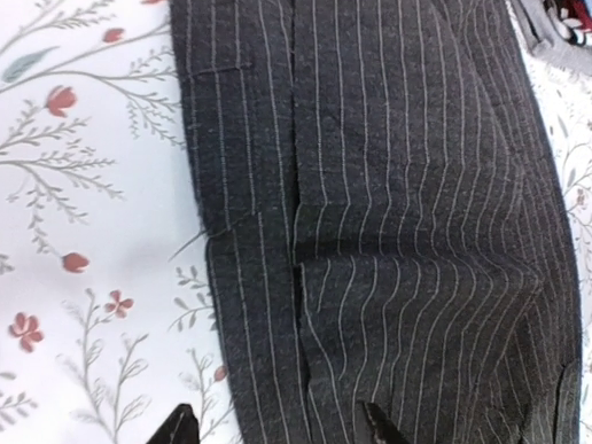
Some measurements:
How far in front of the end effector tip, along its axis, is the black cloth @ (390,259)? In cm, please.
9.0 centimeters

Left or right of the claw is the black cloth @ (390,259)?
Right

